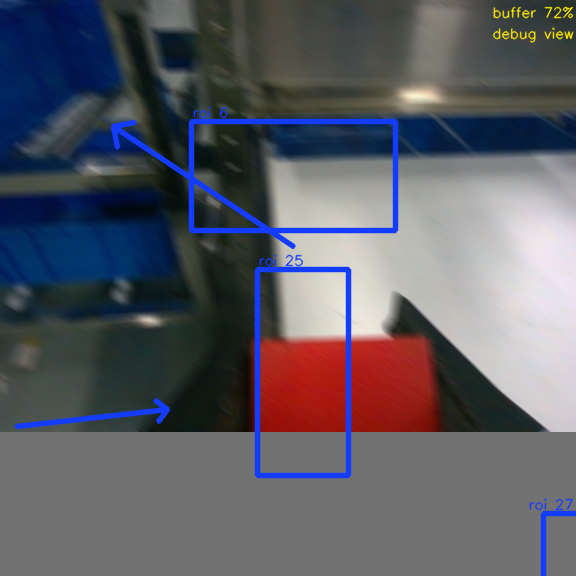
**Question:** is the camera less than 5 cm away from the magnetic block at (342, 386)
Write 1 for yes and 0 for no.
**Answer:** 0

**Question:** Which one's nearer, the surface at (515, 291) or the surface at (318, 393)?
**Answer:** surface at (318, 393)

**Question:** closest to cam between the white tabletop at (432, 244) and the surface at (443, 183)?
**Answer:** white tabletop at (432, 244)

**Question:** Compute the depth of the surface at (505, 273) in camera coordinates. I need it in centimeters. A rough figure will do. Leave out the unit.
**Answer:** 33

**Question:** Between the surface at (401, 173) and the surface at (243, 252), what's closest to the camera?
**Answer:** surface at (401, 173)

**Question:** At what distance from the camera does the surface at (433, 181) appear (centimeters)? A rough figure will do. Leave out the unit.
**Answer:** 41

